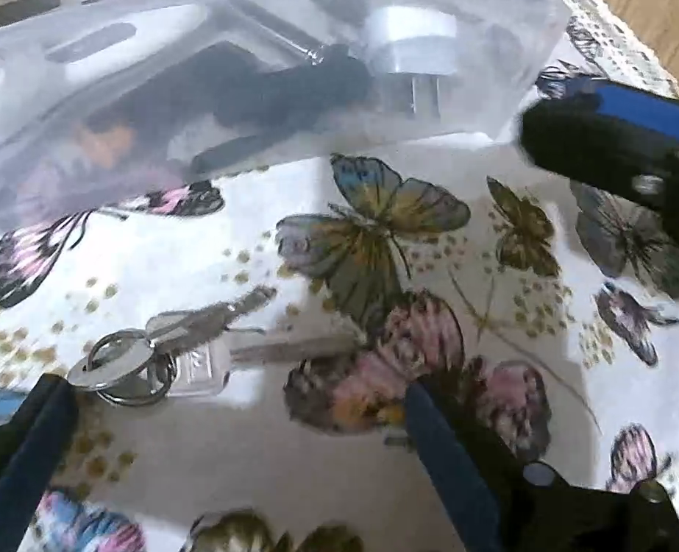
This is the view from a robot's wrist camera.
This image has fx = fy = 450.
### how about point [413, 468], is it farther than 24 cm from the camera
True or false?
False.

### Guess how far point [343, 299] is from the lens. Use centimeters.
About 14.0 cm.

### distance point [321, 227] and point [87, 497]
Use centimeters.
About 11.0 cm.

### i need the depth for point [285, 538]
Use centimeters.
About 10.2 cm.

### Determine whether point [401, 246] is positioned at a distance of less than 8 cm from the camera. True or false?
False.

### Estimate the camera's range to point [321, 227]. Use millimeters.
About 151 mm.

